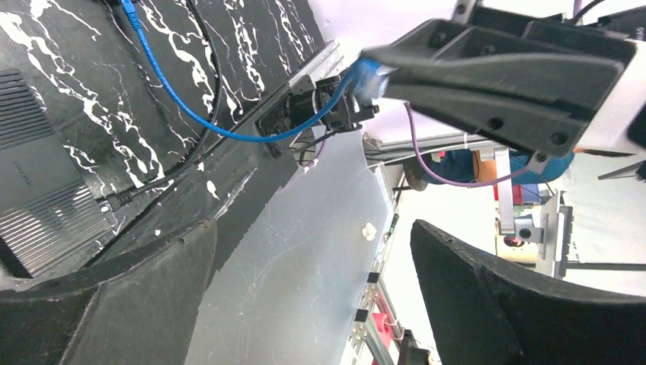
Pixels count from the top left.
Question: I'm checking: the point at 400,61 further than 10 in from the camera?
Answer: no

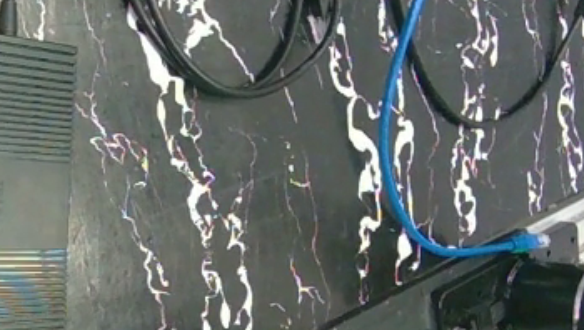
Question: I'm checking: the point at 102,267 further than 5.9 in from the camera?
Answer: yes

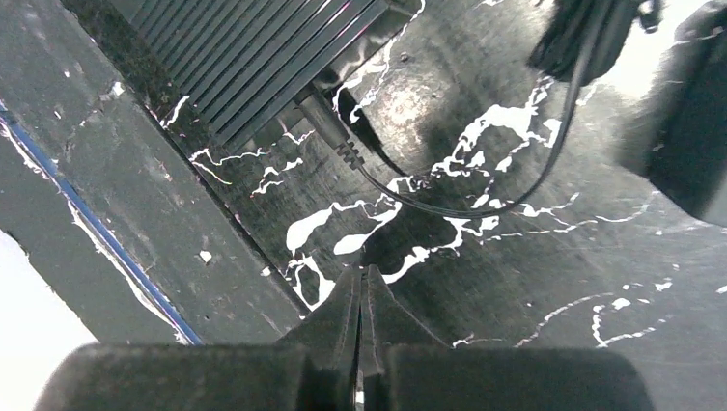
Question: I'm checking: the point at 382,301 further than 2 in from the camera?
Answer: yes

